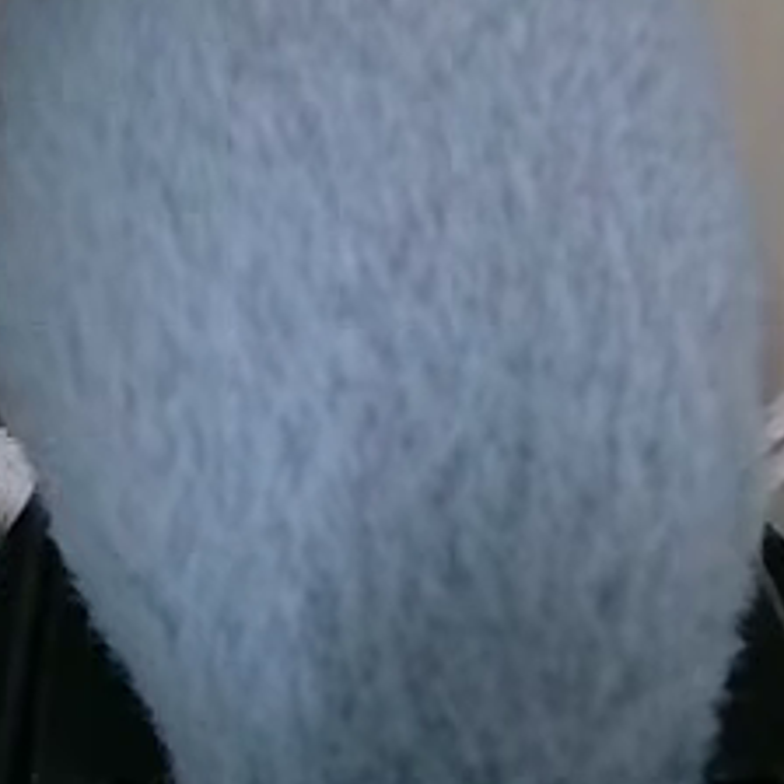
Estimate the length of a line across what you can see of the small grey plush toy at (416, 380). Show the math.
Actual size ≈ 3.5 cm
Endpoints: (40, 471), (762, 297)
Size in the image = √((762 - 40)² + (471 - 297)²) = 743 px
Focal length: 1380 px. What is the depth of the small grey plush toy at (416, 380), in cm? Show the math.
Distance = focal length × actual size / size in the image = 1380 × 3.5 / 743 = 6.5 cm
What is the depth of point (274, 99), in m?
0.06
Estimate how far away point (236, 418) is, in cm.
6.1
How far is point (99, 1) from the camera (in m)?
0.07
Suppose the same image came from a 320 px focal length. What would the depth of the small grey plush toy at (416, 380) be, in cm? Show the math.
Distance = focal length × actual size / size in the image = 320 × 3.5 / 743 = 1.5 cm
